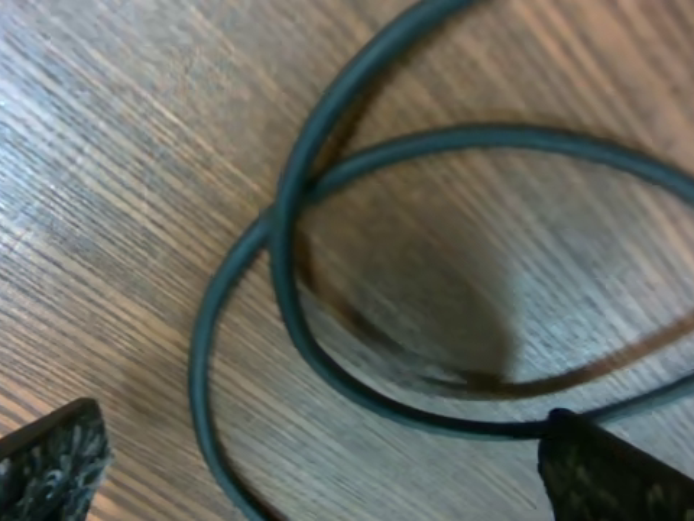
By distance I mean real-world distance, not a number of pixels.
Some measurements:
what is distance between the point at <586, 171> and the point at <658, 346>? 47 mm
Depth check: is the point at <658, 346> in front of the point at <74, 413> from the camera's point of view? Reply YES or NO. NO
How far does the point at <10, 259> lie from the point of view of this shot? 86 mm
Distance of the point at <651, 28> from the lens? 78 mm
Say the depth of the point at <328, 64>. 76 mm
